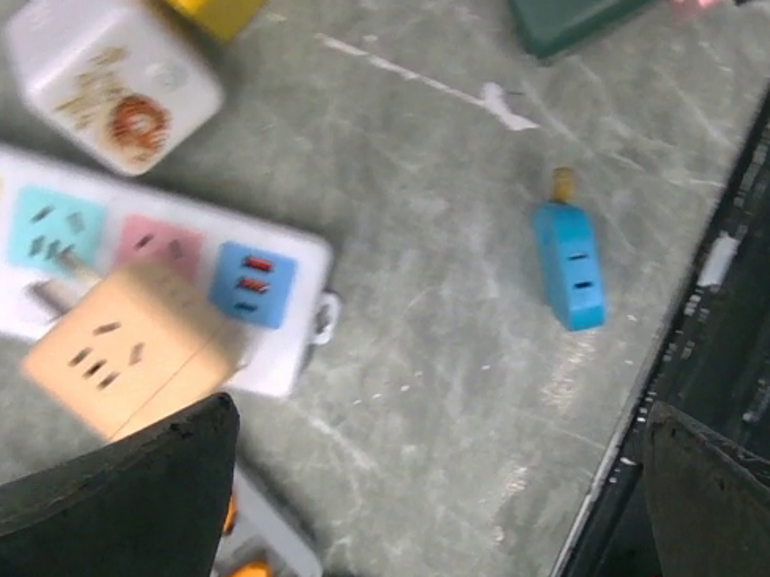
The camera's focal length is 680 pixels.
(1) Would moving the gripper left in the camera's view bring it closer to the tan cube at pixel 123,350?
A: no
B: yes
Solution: B
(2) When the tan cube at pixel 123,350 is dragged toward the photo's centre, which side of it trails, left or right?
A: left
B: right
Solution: A
